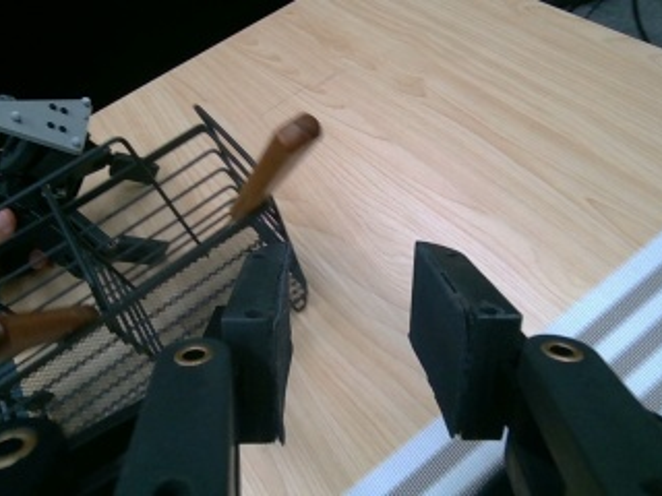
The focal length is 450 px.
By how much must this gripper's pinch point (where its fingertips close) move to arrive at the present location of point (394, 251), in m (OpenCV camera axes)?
(0.042, -0.004, 0.224)

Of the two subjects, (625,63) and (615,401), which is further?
(625,63)

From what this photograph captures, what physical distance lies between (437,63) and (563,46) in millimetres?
117

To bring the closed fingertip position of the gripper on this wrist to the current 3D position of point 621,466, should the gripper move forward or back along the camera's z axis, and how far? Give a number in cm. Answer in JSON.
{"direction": "back", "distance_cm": 6.4}

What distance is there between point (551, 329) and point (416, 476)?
12.4 centimetres

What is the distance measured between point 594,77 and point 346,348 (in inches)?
12.95

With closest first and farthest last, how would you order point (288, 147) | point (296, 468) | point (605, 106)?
point (288, 147) < point (296, 468) < point (605, 106)

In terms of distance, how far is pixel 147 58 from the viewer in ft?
4.311

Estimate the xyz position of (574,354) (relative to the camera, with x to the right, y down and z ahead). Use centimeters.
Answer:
(3.7, 1.6, 6.9)

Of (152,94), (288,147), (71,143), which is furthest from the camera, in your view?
(152,94)

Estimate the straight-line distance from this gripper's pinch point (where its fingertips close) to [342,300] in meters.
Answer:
0.211

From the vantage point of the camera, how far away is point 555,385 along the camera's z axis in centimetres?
6.2

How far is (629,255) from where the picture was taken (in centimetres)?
30.7

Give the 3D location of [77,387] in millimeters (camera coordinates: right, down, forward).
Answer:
(-182, 100, 315)

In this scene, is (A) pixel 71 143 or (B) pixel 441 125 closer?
(A) pixel 71 143

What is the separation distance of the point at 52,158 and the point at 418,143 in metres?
0.283

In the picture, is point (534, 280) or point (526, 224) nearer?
point (534, 280)

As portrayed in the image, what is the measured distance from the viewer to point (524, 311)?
0.297 m

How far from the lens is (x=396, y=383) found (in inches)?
11.18

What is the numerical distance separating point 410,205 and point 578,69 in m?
0.214

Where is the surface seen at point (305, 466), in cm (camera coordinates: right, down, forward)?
(-1.5, 12.9, 26.6)

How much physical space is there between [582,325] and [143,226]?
35.0 centimetres

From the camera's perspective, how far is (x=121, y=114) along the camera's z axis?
48.4 cm

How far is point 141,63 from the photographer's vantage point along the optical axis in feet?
4.294

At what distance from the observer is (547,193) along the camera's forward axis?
344 millimetres

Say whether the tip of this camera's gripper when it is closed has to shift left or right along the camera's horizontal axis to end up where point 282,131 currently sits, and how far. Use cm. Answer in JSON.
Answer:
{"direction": "left", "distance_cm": 2.1}

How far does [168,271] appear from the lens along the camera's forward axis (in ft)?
0.691
